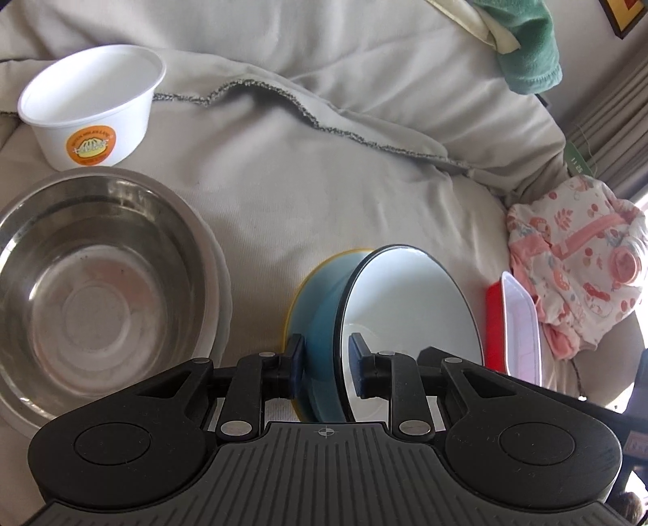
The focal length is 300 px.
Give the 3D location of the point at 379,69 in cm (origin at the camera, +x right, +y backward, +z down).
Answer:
(8.9, -41.4, -32.2)

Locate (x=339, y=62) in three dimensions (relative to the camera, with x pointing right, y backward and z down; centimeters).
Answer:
(2.3, -39.1, -31.5)

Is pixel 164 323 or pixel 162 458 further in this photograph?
pixel 164 323

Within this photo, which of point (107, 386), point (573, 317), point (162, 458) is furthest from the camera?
point (573, 317)

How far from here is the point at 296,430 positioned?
0.198 ft

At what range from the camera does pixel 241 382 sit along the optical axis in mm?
80

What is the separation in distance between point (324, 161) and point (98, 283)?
287 mm

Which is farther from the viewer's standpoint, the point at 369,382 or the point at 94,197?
the point at 94,197

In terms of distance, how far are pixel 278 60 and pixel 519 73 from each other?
1.386 ft

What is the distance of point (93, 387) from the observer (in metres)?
0.140

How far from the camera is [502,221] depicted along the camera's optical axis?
1.939 feet

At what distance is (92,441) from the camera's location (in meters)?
0.045

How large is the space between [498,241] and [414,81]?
33.9 cm

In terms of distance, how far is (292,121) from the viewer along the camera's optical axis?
37.2cm

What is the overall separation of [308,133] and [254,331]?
27.9 cm

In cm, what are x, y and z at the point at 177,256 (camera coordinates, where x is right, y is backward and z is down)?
(-9.3, -17.4, -0.6)

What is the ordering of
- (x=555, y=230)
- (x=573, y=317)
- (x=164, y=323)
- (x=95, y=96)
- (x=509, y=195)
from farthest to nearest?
1. (x=509, y=195)
2. (x=555, y=230)
3. (x=573, y=317)
4. (x=95, y=96)
5. (x=164, y=323)

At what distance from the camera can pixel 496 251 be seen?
49.4 centimetres

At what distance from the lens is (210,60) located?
338 millimetres

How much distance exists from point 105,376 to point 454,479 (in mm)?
195

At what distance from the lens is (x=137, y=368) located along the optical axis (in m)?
0.159

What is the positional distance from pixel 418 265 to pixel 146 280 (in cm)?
18.6
